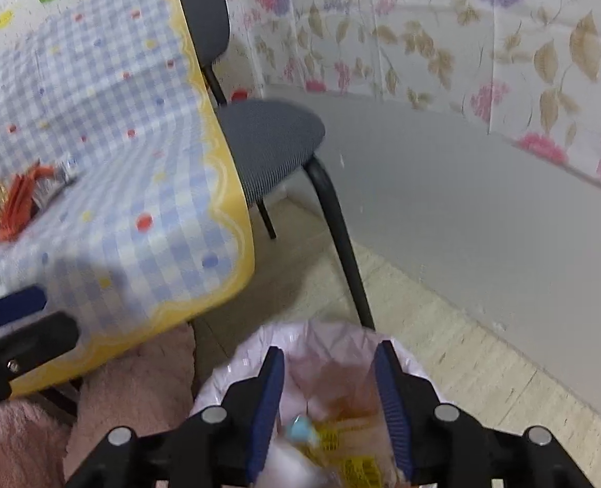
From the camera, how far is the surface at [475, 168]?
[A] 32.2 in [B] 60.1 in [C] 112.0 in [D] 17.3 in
D
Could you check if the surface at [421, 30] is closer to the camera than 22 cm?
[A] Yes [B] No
B
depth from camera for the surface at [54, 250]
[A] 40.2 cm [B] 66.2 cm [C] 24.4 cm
C
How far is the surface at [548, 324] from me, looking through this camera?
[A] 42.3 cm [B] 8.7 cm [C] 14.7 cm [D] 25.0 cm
A
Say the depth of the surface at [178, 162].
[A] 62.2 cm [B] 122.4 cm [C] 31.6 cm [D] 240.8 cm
C
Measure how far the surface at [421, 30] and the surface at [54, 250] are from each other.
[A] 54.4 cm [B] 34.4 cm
A
